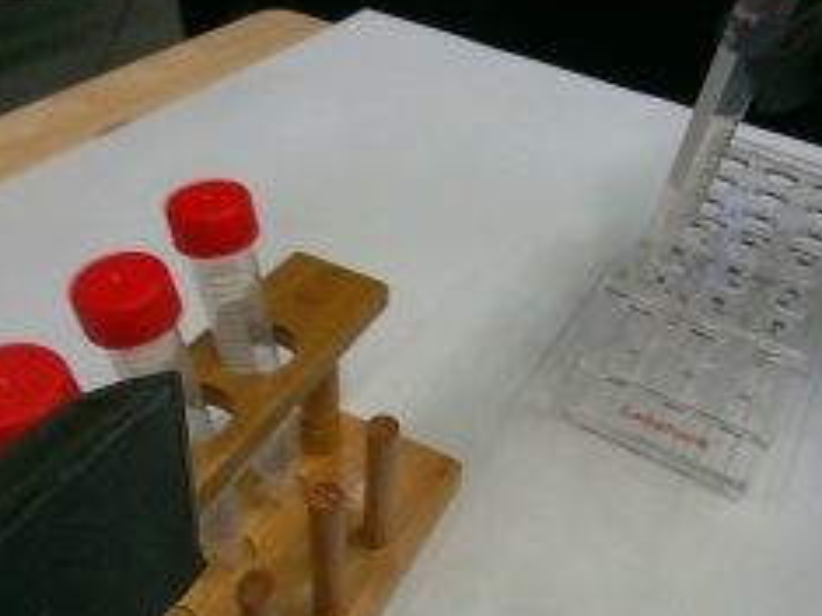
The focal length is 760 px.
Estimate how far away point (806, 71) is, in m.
0.238
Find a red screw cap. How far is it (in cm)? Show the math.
Position in the image: (124, 292)
Endpoints: (82, 318), (169, 281)
Apparent span = sqrt((169 - 82)^2 + (318 - 281)^2) = 95 px
True span: about 1.8 cm
Distance from the camera = focal length * true span / apparent span = 760 * 1.8 / 95 = 14.4 cm
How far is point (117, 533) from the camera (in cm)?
7.1
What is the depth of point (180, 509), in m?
0.083
